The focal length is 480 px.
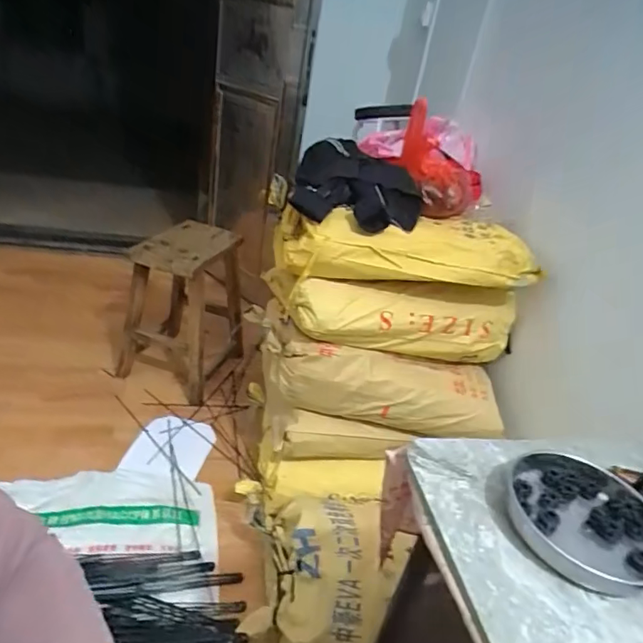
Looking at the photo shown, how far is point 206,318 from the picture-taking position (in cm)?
207.5

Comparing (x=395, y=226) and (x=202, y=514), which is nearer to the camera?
(x=395, y=226)

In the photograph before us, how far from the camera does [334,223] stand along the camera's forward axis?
45.36 inches

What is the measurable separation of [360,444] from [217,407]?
2.292 ft

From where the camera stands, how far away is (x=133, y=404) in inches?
67.67

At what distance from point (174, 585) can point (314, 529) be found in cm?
39.9

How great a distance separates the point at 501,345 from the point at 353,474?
54.0 centimetres

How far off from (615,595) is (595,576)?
19 millimetres

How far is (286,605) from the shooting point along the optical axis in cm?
95.8

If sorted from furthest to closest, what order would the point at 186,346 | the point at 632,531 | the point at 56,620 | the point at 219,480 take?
the point at 186,346, the point at 219,480, the point at 632,531, the point at 56,620

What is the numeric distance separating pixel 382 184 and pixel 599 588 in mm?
995

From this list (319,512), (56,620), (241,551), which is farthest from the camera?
(241,551)

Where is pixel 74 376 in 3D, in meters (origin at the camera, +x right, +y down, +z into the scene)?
(-0.956, 0.212, 1.853)

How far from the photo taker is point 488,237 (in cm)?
124.5

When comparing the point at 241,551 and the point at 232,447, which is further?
the point at 232,447

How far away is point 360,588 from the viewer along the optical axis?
933mm

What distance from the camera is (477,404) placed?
4.192 feet

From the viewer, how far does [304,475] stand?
4.250 ft

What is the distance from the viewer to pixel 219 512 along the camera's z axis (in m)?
1.351

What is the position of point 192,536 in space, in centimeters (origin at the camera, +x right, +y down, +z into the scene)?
(-33.6, 55.7, 124.3)

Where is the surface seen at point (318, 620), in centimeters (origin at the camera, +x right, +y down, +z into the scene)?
(-0.5, 56.1, 89.9)

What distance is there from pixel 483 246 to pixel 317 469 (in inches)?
28.77

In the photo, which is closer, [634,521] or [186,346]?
[634,521]
